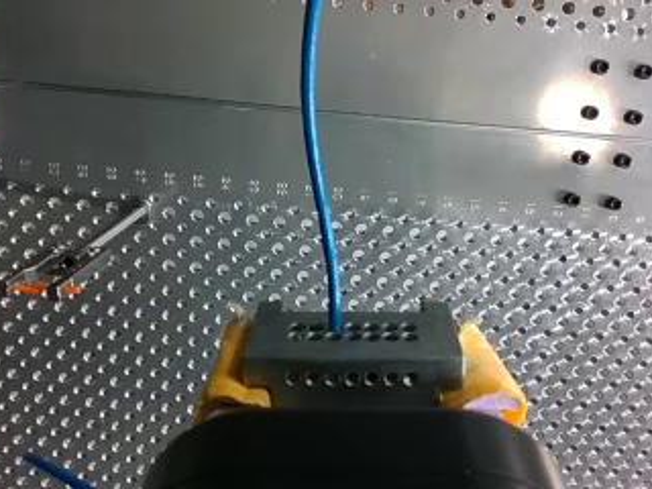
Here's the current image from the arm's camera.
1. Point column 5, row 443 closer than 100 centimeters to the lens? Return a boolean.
True
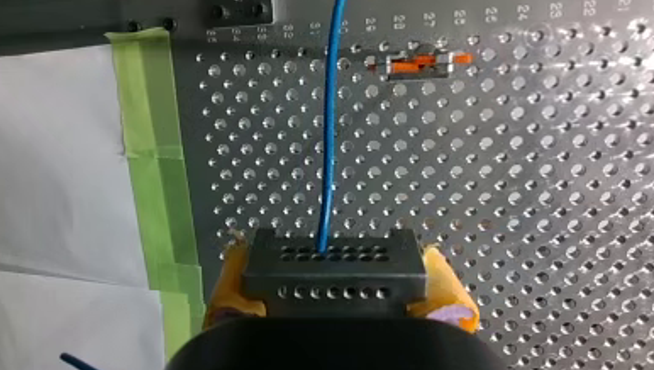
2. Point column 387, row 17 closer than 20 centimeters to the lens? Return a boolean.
False
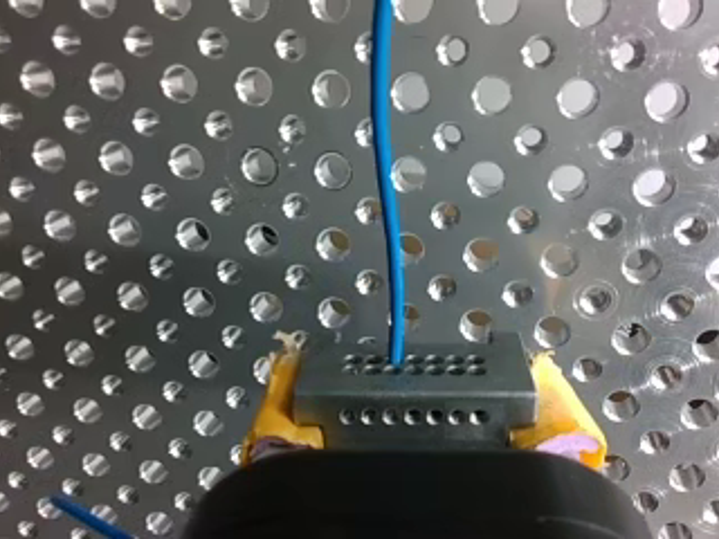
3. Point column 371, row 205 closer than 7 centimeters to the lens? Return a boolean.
False
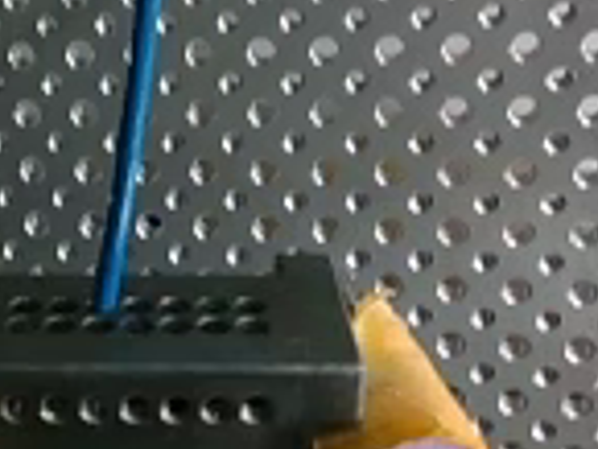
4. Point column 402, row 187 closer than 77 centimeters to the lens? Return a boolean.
True
